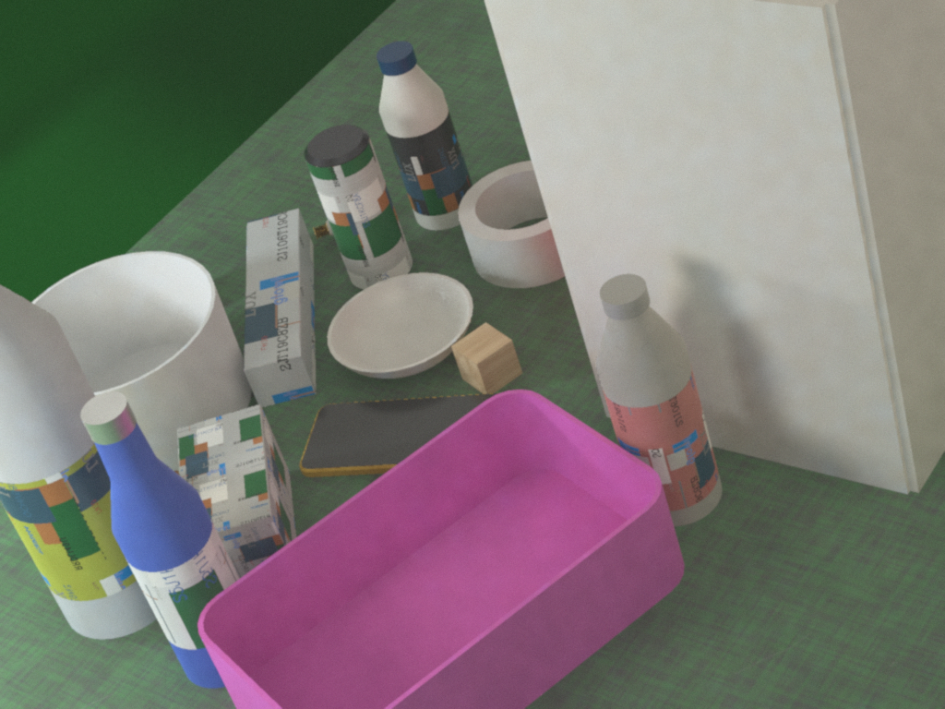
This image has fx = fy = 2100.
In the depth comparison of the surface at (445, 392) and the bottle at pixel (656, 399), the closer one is the bottle at pixel (656, 399).
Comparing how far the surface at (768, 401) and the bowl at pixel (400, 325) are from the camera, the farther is the bowl at pixel (400, 325).
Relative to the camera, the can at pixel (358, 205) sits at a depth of 1.65 m.
